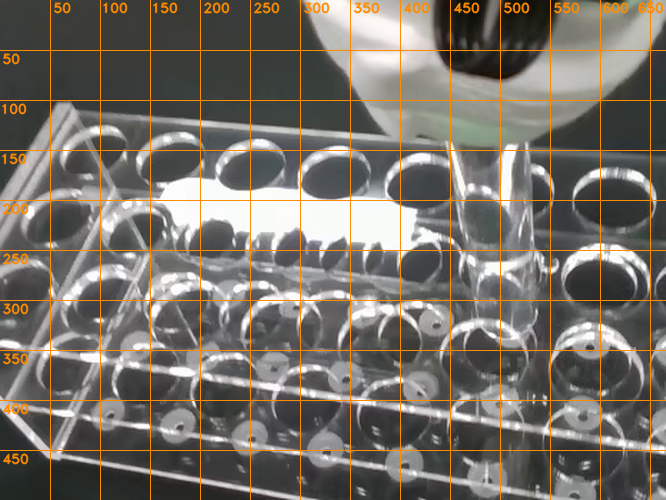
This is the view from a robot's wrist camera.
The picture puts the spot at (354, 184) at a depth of 23.5 centimetres.
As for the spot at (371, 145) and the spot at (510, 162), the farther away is the spot at (371, 145).
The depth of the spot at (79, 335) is 22.7 centimetres.
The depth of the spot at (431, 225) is 22.3 centimetres.
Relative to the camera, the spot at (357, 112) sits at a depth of 34.3 centimetres.
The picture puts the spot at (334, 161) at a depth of 23.7 centimetres.
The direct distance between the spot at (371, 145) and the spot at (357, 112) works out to 11.3 centimetres.
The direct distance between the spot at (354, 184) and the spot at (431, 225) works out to 2.6 centimetres.
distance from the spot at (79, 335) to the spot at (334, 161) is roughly 8.1 centimetres
